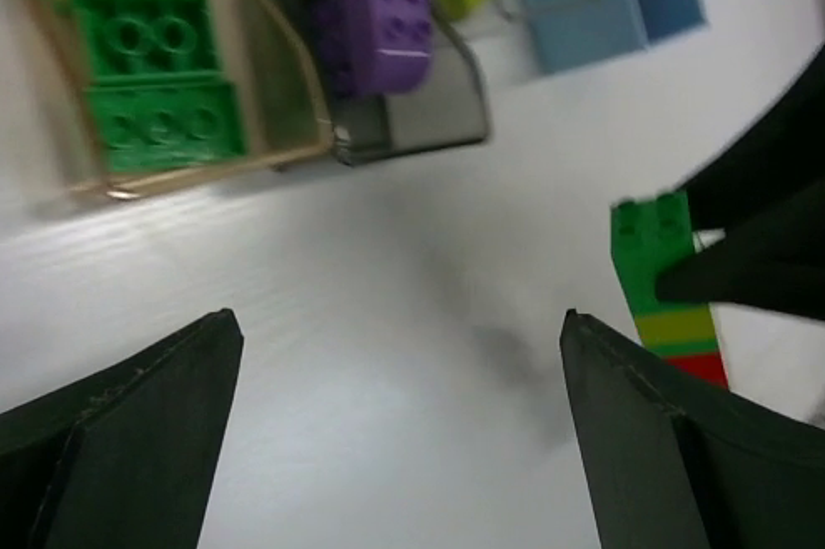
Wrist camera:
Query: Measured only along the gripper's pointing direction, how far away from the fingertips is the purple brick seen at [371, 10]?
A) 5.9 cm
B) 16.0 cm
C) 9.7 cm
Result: B
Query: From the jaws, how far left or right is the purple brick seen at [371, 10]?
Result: Left by 1.4 cm.
